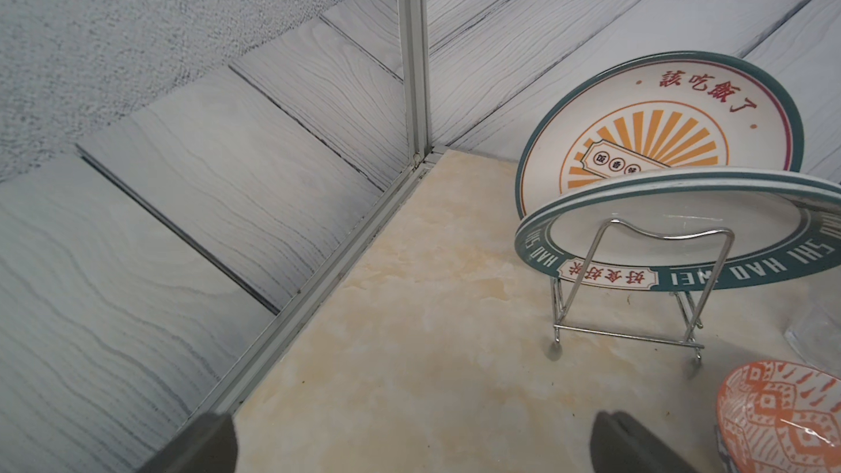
Query: What move do the gripper fingers need, in their own frame, to reach the patterned orange bowl @ (821, 442)? Reply in plain English.
Result: The patterned orange bowl @ (821, 442) is 11.2 inches right, 6.4 inches down and 4.0 inches forward.
